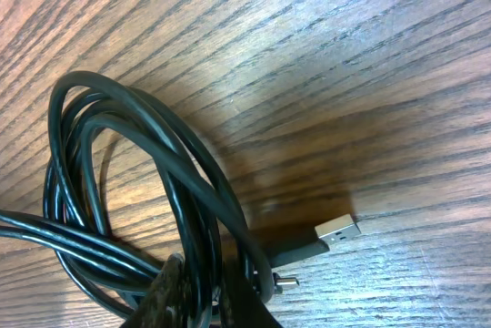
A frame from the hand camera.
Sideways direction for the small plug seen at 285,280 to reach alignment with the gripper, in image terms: left.
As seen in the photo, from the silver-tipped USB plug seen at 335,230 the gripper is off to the left.
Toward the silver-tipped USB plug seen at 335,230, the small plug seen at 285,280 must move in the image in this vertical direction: up.
